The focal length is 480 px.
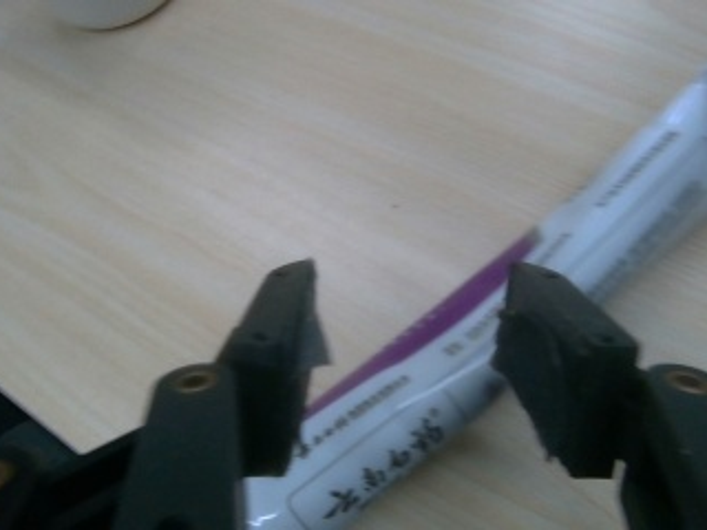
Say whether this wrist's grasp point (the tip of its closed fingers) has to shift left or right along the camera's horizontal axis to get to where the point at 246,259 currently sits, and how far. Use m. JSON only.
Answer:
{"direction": "left", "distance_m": 0.049}

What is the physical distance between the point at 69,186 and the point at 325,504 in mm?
158

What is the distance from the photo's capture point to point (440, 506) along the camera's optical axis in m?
0.13

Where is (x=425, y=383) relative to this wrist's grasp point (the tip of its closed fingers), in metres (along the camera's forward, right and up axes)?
(0.013, 0.007, -0.022)

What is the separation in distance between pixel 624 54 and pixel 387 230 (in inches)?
4.38

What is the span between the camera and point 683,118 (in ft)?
0.46

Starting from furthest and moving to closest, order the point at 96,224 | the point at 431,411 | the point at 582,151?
the point at 96,224
the point at 582,151
the point at 431,411

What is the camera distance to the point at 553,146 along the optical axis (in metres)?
0.17

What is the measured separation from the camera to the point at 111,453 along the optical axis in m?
0.06

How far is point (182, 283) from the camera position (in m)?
0.17

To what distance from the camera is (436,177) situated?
0.17 meters

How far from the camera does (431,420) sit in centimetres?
12.2

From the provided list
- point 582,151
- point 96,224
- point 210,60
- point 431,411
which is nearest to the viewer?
point 431,411

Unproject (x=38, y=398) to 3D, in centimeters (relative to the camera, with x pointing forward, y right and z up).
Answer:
(16.2, -10.6, -4.5)

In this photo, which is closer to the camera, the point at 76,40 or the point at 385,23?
the point at 385,23

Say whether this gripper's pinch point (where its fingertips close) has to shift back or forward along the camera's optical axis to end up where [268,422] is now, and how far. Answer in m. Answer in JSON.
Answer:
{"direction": "back", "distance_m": 0.038}

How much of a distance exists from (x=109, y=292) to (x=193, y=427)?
132 millimetres

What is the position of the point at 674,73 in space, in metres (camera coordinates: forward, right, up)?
(0.168, 0.115, 0.069)

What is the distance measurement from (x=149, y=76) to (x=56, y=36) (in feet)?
0.20

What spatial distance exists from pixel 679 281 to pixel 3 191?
0.823 ft

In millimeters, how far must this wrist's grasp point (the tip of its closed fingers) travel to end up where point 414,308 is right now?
42

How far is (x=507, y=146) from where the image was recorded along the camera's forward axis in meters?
0.17

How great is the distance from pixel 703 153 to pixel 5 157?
0.851 ft

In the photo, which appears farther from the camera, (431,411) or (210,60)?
(210,60)

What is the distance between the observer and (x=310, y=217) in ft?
0.56

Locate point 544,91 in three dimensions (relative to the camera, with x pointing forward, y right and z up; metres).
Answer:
(0.174, 0.070, 0.064)

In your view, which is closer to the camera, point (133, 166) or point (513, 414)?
point (513, 414)
